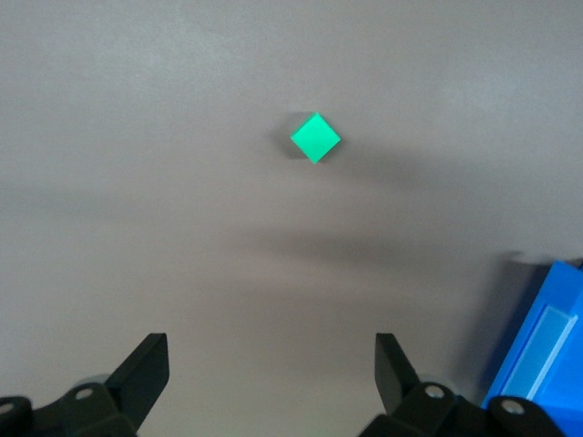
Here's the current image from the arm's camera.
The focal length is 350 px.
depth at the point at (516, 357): 16.3 inches
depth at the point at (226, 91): 13.4 inches
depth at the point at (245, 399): 18.5 inches
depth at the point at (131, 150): 14.0 inches
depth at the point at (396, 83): 13.5 inches
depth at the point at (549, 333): 15.0 inches
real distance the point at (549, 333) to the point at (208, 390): 16.2 inches
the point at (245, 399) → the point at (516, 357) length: 13.4 inches
